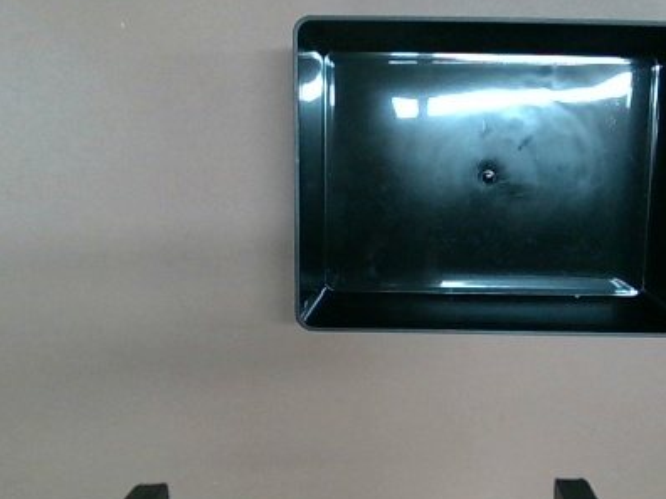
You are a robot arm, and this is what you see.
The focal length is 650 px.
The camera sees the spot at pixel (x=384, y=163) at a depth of 60 centimetres.
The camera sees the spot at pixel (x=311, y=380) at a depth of 64 centimetres.
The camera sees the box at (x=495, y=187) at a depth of 59 centimetres.
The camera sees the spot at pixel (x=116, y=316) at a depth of 65 centimetres.
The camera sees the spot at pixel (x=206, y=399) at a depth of 66 centimetres.
